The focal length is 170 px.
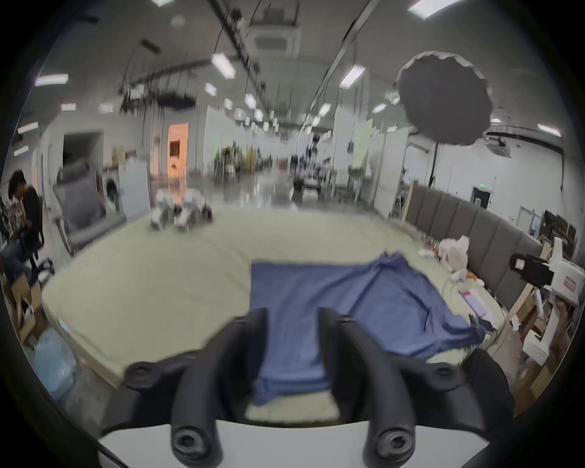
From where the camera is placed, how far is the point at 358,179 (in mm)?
4108

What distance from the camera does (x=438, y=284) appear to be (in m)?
0.525

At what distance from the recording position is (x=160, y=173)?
5645mm

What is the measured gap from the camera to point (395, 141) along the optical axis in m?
2.551

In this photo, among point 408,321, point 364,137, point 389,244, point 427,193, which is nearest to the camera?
point 408,321

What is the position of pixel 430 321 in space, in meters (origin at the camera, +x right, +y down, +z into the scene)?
(0.402, 0.256, 0.355)

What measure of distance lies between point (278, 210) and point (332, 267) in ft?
2.161

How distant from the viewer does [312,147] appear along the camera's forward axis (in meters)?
3.883

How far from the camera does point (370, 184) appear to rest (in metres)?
3.786

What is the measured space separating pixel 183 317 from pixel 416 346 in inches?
22.10

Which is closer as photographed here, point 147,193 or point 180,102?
point 147,193

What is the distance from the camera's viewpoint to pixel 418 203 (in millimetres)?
1114

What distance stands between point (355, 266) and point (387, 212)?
9.245 feet

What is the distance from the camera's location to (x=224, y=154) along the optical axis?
5587 millimetres

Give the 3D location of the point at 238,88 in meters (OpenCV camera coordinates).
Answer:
(-2.283, -6.135, 5.334)

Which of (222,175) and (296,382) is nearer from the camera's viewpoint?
(296,382)

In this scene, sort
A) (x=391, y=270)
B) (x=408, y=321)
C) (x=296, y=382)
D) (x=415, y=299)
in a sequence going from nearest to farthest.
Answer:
1. (x=296, y=382)
2. (x=408, y=321)
3. (x=415, y=299)
4. (x=391, y=270)

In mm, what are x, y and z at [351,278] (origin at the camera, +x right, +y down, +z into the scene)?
(190, 142, 527)

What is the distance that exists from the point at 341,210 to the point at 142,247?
3191 mm

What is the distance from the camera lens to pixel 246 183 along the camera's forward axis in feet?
16.696

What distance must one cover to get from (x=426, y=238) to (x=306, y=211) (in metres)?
0.873

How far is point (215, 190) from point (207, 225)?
3.659 m

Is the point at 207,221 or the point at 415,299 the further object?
the point at 207,221
